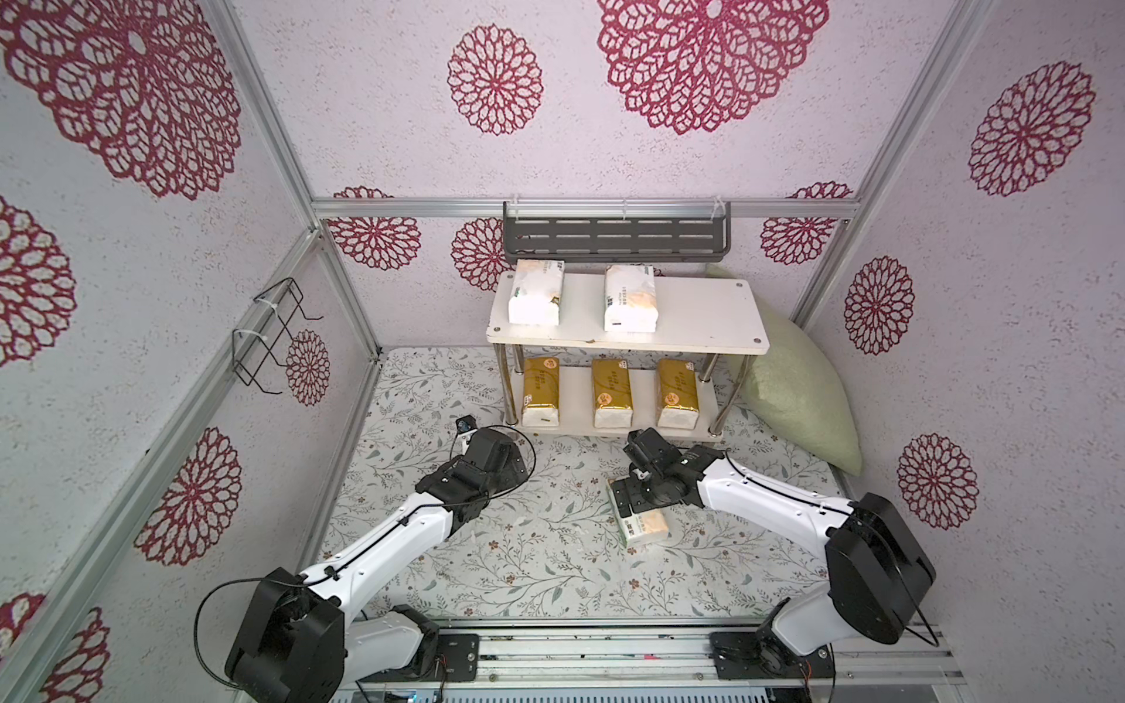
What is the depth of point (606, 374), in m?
1.002
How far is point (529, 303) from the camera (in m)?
0.757
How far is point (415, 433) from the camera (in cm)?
105.9
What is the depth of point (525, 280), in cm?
79.2
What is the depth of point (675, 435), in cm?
98.2
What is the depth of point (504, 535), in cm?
89.8
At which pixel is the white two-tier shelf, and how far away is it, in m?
(681, 378), 0.986 m
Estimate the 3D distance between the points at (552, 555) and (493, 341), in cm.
44.0
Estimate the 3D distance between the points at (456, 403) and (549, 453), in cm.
28.2
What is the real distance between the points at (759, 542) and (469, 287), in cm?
89.7
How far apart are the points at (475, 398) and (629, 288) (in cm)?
53.5
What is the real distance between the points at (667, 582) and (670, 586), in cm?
0.8
